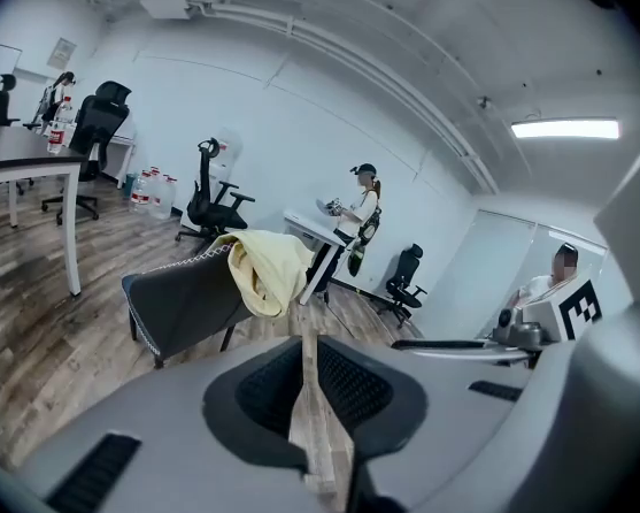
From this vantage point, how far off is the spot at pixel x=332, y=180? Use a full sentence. The spot at pixel x=332, y=180 appears at a camera distance of 212.6 cm.
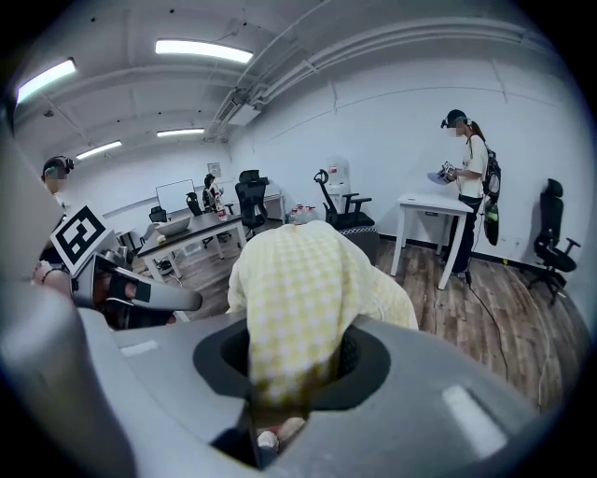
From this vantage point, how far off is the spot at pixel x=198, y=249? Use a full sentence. The spot at pixel x=198, y=249 appears at a camera distance of 250.5 cm.
